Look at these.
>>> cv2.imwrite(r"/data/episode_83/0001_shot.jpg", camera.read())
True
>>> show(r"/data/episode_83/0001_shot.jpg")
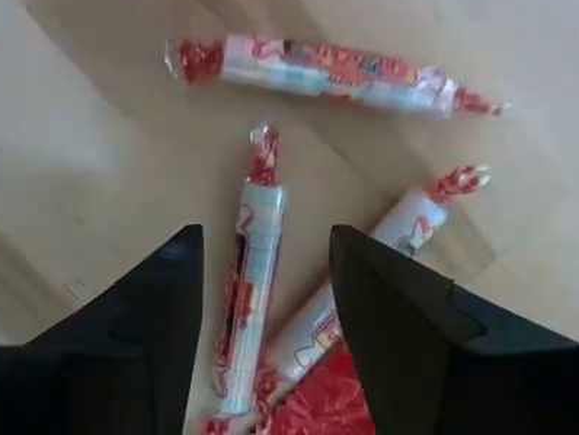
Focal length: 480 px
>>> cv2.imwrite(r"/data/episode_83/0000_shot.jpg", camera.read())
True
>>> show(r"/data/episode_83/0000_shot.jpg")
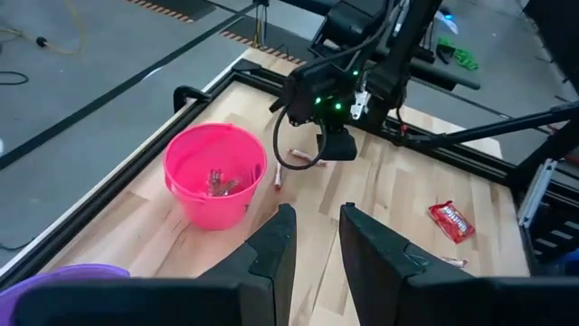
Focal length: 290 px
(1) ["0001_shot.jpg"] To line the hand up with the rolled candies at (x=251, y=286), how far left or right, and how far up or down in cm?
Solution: left by 0.6 centimeters / down by 1.8 centimeters
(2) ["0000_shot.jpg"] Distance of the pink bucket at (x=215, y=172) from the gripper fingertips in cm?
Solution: 44.3 centimeters
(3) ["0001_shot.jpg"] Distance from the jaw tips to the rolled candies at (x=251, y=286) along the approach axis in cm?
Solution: 1.2 centimeters
